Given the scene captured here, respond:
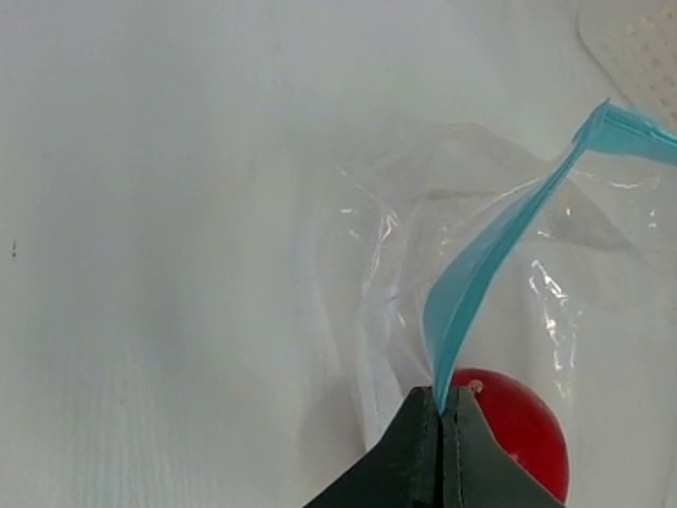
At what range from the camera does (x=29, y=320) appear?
0.27 meters

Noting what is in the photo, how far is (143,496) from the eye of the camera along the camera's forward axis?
271mm

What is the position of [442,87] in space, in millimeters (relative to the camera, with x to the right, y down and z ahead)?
(51, -81, 341)

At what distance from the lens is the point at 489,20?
1.168ft

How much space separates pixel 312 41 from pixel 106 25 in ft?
0.28

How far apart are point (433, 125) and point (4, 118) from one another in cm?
17.9

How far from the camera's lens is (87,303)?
10.91 inches

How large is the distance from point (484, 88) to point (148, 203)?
0.565 feet

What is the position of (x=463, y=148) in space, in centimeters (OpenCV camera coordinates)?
(6.2, -5.2, 33.9)

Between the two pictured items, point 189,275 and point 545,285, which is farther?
point 545,285

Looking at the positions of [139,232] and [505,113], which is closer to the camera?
[139,232]

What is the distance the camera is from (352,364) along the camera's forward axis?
0.30 meters

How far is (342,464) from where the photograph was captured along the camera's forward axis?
0.30 meters

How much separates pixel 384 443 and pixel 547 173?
27.7cm

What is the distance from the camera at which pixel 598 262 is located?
0.34 m

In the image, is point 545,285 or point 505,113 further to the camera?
point 505,113

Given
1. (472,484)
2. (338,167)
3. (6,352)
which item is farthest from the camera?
(338,167)

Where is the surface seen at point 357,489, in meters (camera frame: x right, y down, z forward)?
(0.002, 0.031, 0.087)

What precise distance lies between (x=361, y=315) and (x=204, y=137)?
0.10 meters

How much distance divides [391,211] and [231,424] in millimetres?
119

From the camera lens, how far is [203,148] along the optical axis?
0.30 metres

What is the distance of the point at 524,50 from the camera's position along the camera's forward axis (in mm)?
360

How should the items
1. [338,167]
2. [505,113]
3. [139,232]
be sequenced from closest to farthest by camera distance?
[139,232] → [338,167] → [505,113]
